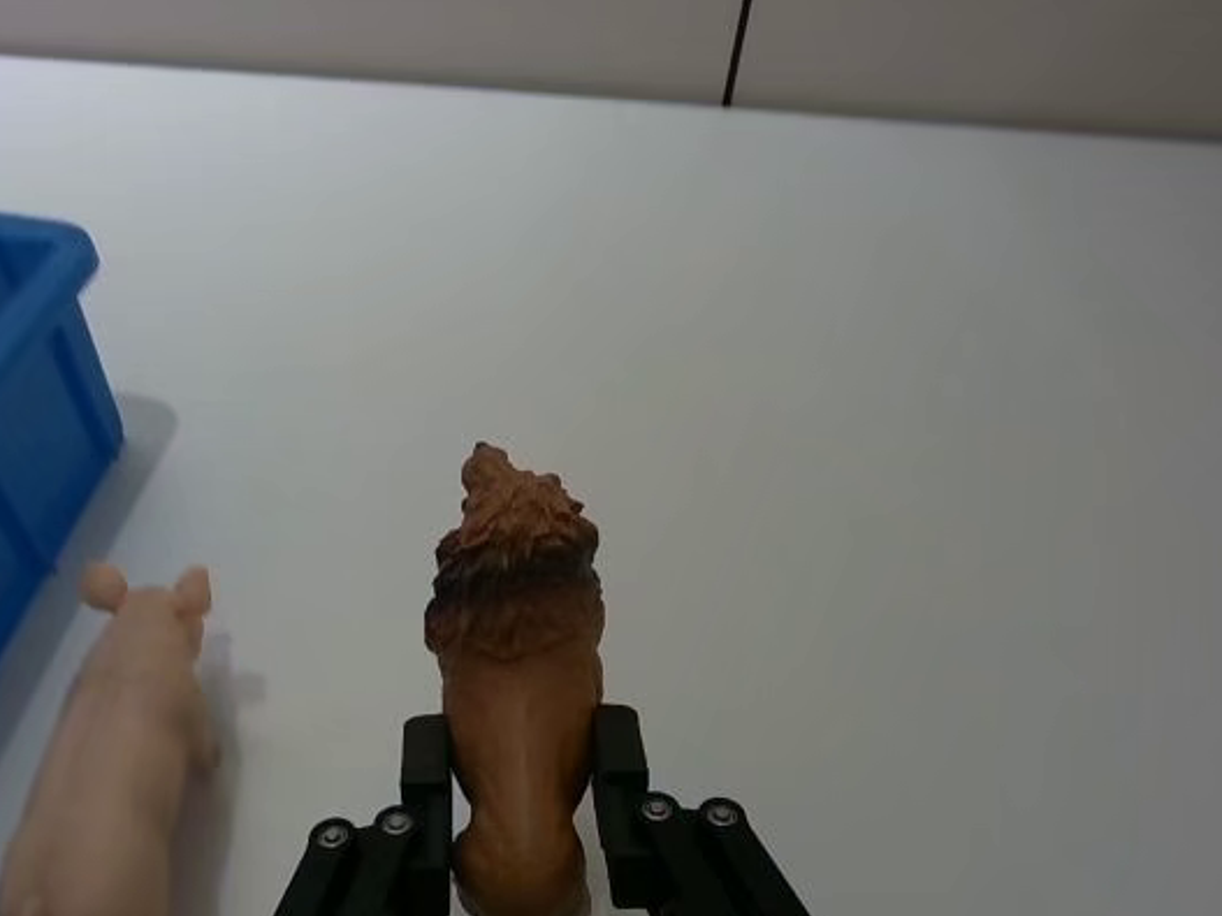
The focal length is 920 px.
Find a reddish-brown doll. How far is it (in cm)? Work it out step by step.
Pixel: (513, 624)
Edge pixels: (444, 687), (601, 687)
Span in pixels = 601 - 444 = 157 px
Actual span ≈ 2.8 cm
Depth = focal length · actual span / span in pixels = 920 · 2.8 / 157 = 16.4 cm
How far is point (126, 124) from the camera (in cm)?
43.4
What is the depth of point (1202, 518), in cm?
28.5
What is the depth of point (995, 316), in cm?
35.0
